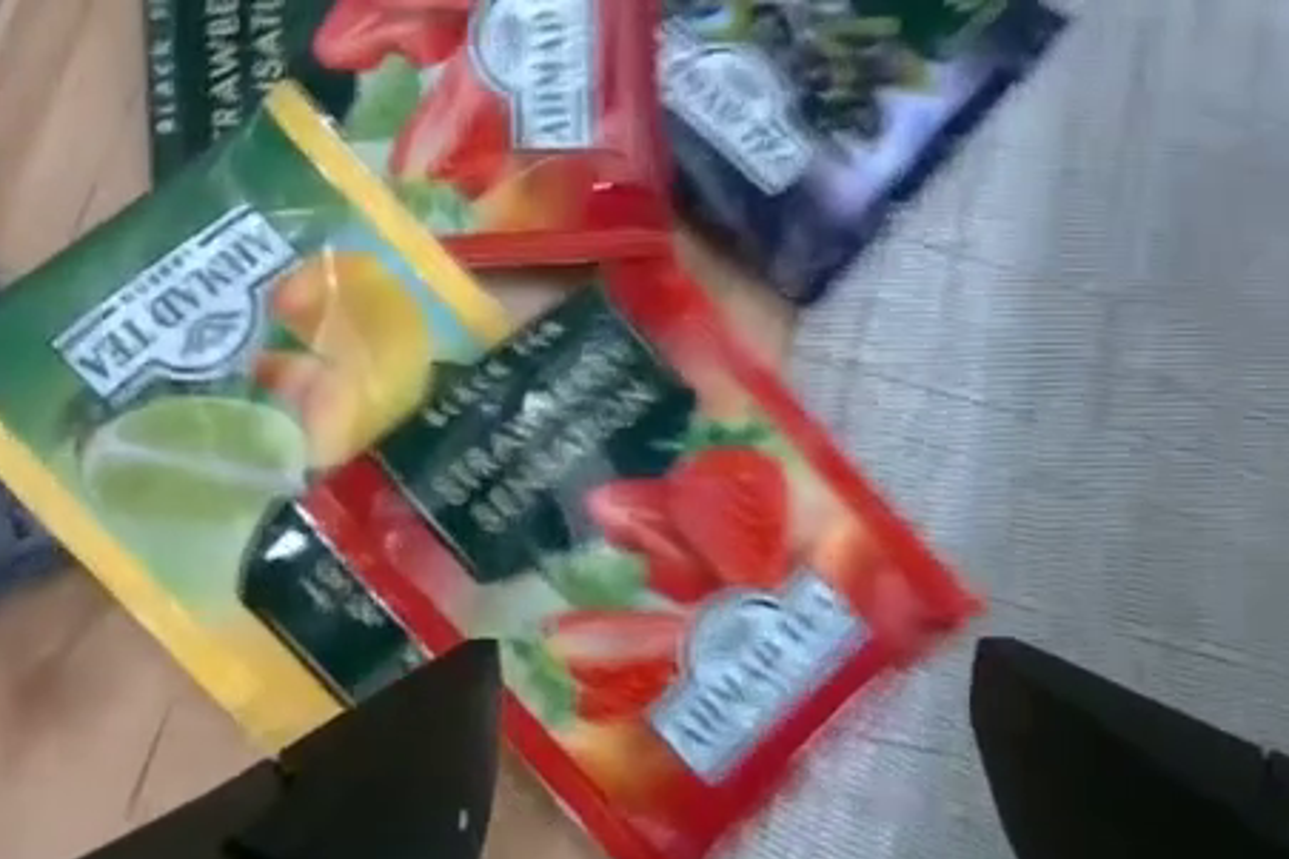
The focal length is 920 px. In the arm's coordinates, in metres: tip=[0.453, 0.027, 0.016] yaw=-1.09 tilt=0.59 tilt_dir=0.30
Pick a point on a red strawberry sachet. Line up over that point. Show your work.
Red strawberry sachet: at (651, 583)
Where the gripper would land: (730, 678)
Error right in the picture ≈ -0.011 m
Error up in the picture ≈ 0.013 m
Picture right, in the arm's axes = (cos(yaw), sin(yaw)) = (cos(-1.09), sin(-1.09)) = (0.462, -0.887)
Picture up, in the arm's axes = (-sin(yaw), cos(yaw)) = (0.887, 0.462)
Move = error right × picture right + error up × picture up = -0.011 × (0.462, -0.887) + 0.013 × (0.887, 0.462) = (0.006, 0.016) m
Target = tip + move = (0.453, 0.027) + (0.006, 0.016) = (0.459, 0.043) m
Length of the move = √(0.006² + 0.016²) = 0.017 m
Lined up to begin with (within 0.02 m)? 0.017 < 0.02, so yes
